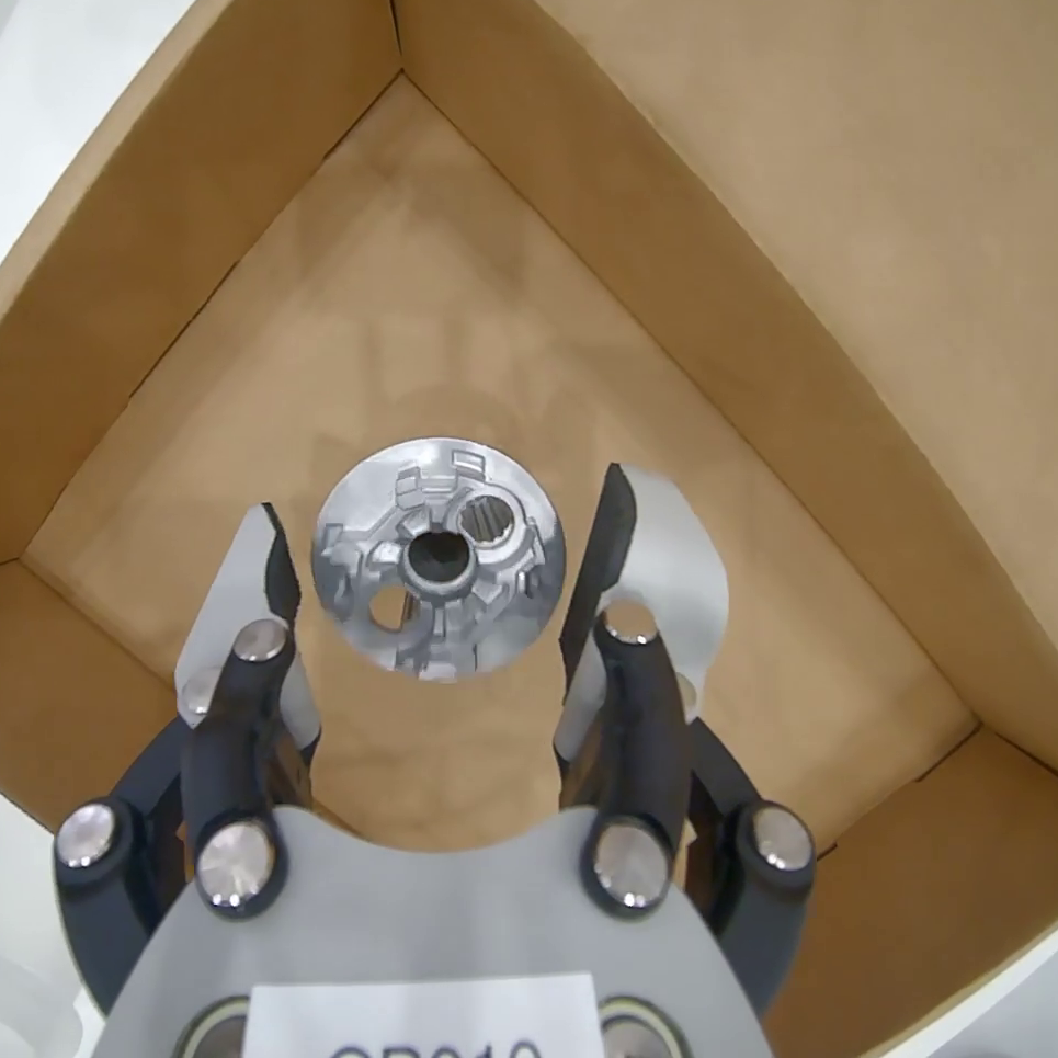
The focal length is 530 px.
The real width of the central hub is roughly 0.6 inches.
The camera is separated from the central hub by 4.5 inches.
